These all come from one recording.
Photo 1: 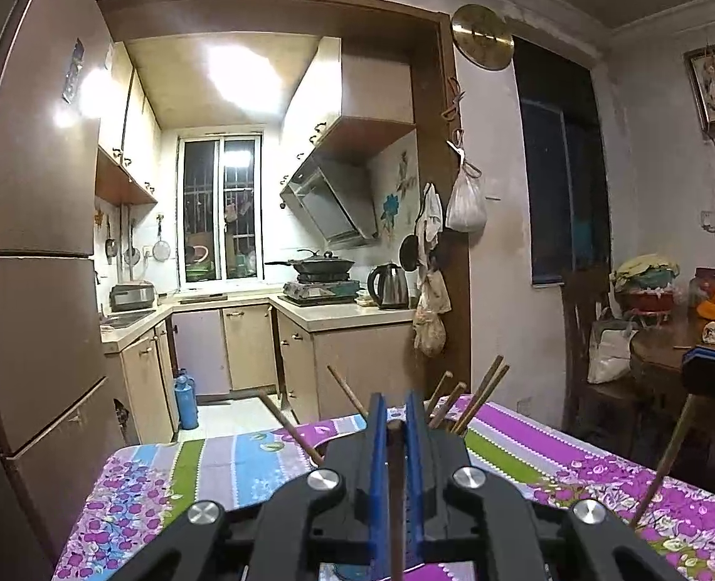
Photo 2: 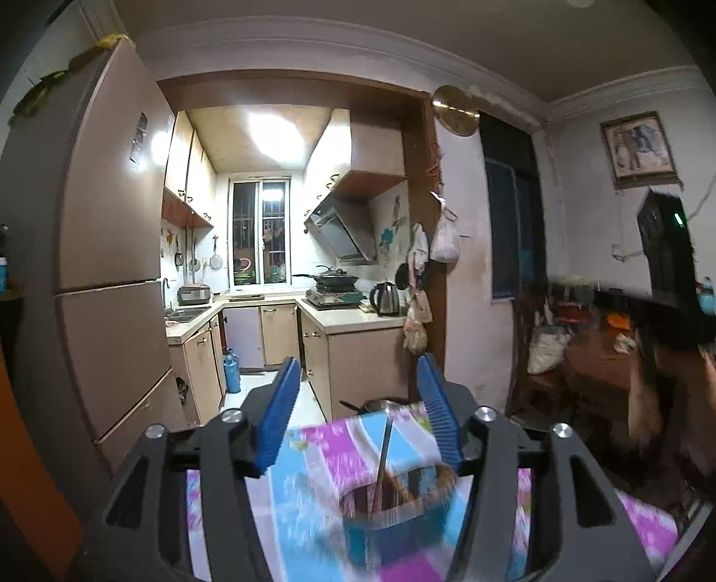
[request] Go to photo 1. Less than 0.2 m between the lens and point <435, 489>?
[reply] Yes
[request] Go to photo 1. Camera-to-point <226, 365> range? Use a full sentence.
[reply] The z-distance from the camera to point <226, 365> is 2.84 m.
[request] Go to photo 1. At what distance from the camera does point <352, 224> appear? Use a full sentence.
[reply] Point <352, 224> sits 2.24 m from the camera.
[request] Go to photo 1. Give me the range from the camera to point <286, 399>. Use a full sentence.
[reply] Point <286, 399> appears at a camera distance of 2.77 m.
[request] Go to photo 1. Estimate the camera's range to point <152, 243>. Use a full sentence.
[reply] Judging by eye, point <152, 243> is 2.99 m from the camera.
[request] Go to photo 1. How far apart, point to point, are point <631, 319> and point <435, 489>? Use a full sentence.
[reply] A string stretched from point <631, 319> to point <435, 489> would measure 2.05 m.
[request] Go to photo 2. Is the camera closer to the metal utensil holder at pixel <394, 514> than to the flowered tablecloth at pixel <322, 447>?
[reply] Yes
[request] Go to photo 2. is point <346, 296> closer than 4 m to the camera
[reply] Yes
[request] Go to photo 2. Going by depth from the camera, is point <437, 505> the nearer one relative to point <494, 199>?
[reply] Yes
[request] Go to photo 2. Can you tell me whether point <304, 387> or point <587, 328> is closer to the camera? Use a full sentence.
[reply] Checking point <304, 387> against point <587, 328>, the one with less depth is point <587, 328>.
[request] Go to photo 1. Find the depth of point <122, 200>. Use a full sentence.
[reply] The depth of point <122, 200> is 2.63 m.
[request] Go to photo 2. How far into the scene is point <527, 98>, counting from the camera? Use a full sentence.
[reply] Point <527, 98> sits 1.50 m from the camera.
